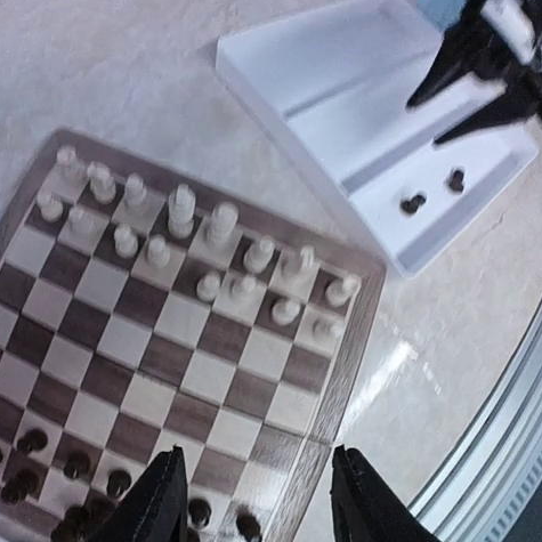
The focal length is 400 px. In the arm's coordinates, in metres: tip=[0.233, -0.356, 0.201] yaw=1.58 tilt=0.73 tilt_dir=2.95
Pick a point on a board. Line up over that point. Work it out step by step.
Board: at (151, 398)
Going straight down, the gripper lands at: (212, 410)
Offset right in the image: about -0.041 m
Offset up in the image: about 0.007 m
Image right, in the arm's axes = (cos(yaw), sin(yaw)) = (cos(1.58), sin(1.58)) = (-0.009, 1.000)
Image up, in the arm's axes = (-sin(yaw), cos(yaw)) = (-1.000, -0.009)
Move = offset right * image right + offset up * image up = -0.041 * (-0.009, 1.000) + 0.007 * (-1.000, -0.009) = (-0.007, -0.041) m
Target = tip + move = (0.233, -0.356) + (-0.007, -0.041) = (0.226, -0.397) m
Length of the move = sqrt((-0.007)^2 + (-0.041)^2) = 0.042 m
Lined up before moving (within 0.02 m)? 0.042 >= 0.02, so no
